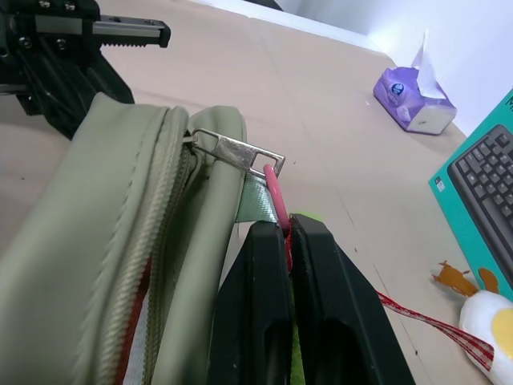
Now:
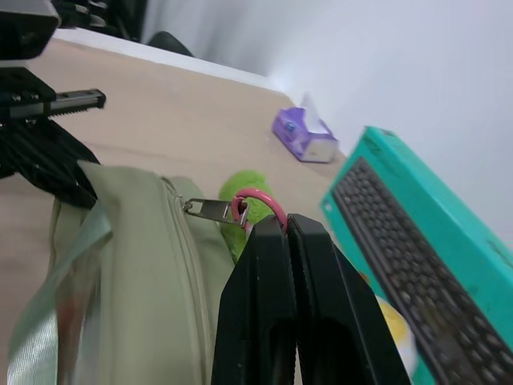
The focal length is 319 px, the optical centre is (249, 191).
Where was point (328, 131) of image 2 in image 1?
[445, 97]
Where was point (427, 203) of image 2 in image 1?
out of view
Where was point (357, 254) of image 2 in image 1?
[479, 247]
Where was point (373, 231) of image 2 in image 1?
[509, 220]
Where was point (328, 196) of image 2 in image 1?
[441, 174]
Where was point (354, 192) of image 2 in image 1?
[483, 170]
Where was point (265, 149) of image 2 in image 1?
[364, 114]
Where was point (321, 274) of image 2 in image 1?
on the gripper
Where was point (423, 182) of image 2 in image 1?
out of view
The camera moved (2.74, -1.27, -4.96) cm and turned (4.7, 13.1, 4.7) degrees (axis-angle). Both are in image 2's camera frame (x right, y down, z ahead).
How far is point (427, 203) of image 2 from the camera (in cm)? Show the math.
In image 1: out of view, so can't triangulate
Depth ≈ 36.2 cm
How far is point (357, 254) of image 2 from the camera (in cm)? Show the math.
In image 1: (479, 247)
Lens distortion: too large to triangulate
Depth ≈ 44.4 cm
